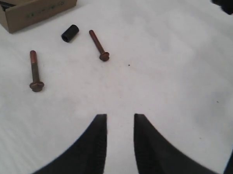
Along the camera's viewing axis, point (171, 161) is 0.070 m out.
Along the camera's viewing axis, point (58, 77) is 0.329 m out.
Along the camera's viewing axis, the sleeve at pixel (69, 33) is 0.358 m out.
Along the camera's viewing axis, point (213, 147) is 0.361 m out.
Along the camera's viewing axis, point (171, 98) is 0.381 m out.
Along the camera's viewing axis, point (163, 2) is 0.516 m out.
